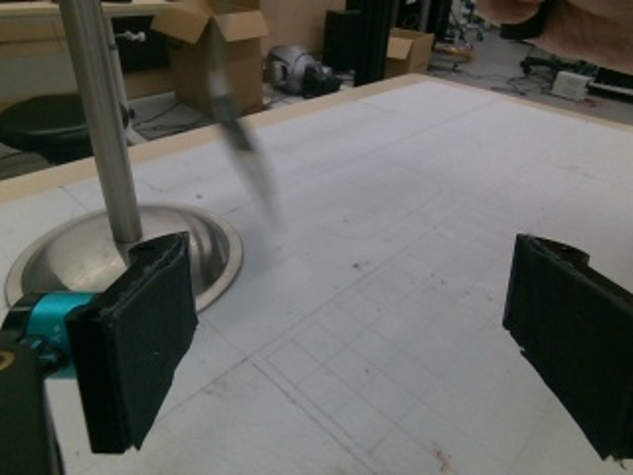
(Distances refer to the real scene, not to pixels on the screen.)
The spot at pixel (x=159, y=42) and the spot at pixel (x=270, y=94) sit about 27 inches from each other.
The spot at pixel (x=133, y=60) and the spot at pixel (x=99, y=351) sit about 105 inches from each other.
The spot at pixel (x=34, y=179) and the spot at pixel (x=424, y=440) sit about 15 inches from each other.
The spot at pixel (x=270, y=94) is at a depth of 102 inches.
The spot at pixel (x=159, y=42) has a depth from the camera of 94 inches.
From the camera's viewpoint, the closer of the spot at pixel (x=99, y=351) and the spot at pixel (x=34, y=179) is the spot at pixel (x=99, y=351).
